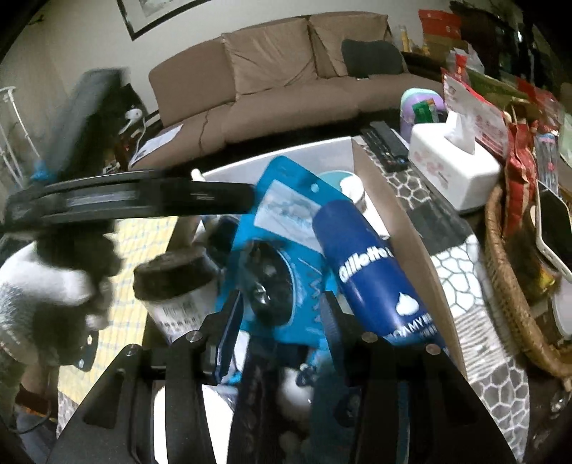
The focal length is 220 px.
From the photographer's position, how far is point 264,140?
90.6 centimetres

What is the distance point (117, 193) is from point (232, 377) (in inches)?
7.93

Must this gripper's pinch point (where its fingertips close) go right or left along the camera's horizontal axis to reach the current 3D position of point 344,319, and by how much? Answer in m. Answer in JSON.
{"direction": "right", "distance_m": 0.026}

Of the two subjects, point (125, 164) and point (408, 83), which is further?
point (125, 164)

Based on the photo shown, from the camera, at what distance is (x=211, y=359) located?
0.207 feet

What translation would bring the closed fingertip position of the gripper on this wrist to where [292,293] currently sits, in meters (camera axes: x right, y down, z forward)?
(0.008, 0.006, 0.031)

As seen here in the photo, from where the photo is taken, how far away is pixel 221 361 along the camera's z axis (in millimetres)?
64

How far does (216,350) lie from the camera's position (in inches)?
2.62

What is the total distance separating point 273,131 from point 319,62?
707mm

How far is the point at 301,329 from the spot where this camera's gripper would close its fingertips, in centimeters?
4.0

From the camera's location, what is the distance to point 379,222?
0.239 metres

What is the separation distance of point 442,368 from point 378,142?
48.4cm

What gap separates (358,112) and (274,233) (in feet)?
3.017

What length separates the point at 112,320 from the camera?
31.3 centimetres

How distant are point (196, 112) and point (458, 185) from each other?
1.516 meters

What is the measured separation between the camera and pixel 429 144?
0.907 ft

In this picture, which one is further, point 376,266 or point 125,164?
point 125,164

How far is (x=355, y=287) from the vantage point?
0.470ft

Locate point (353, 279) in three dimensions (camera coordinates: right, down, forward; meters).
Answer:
(0.051, 0.030, 0.147)

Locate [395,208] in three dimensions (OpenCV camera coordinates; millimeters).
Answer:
(113, -28, 195)

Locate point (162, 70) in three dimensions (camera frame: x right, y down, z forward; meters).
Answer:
(-0.842, -1.179, 1.052)

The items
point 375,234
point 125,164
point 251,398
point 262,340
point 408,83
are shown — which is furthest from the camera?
point 125,164

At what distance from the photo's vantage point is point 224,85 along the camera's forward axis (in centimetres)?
114.0

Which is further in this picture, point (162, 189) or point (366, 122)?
point (366, 122)

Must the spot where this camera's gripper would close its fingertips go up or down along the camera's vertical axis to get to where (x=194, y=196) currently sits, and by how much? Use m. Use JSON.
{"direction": "up", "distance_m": 0.055}

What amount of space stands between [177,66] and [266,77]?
668mm

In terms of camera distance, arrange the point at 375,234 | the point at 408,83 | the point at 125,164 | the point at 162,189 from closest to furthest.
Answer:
the point at 162,189
the point at 375,234
the point at 408,83
the point at 125,164
